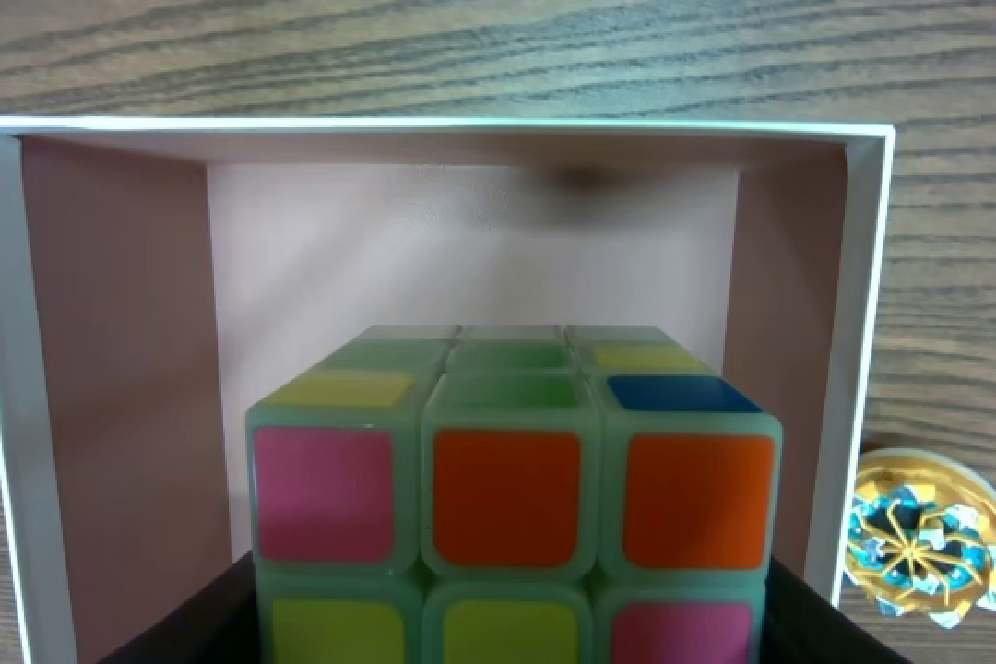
Input: To aim at the cube @ [511, 423], where should the TCP go, across and up or down?
Output: 0.0 in to the right / 1.5 in up
